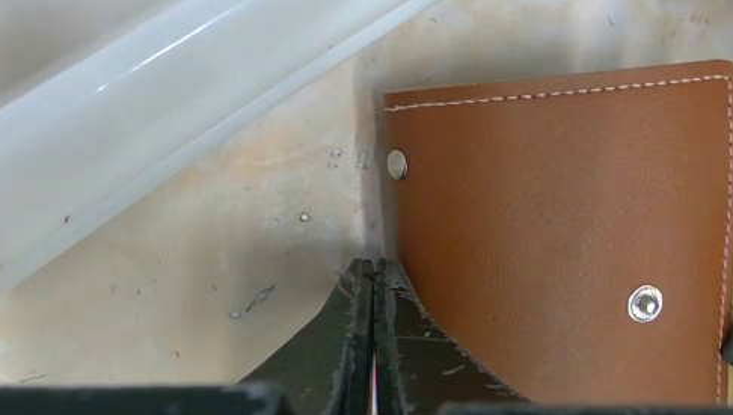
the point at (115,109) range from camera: 9.2 centimeters
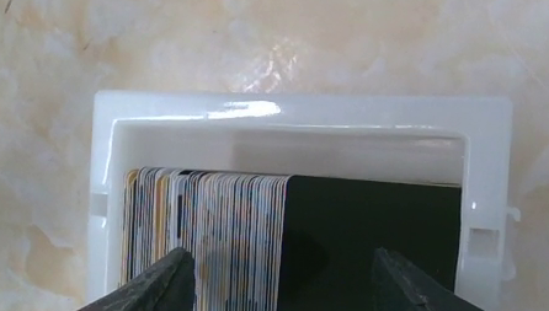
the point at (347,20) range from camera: 21.8 centimeters
